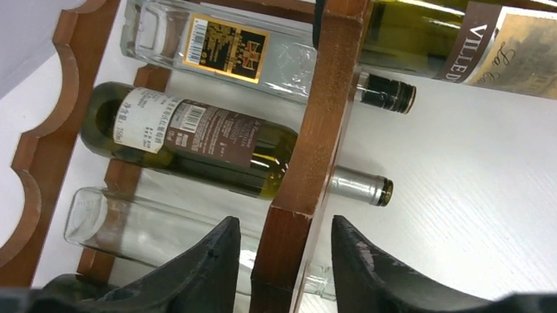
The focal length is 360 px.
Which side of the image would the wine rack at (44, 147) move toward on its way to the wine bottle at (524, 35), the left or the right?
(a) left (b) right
b
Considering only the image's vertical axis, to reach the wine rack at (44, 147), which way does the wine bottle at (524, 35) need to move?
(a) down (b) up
a
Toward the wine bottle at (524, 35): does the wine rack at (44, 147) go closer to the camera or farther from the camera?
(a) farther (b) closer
b
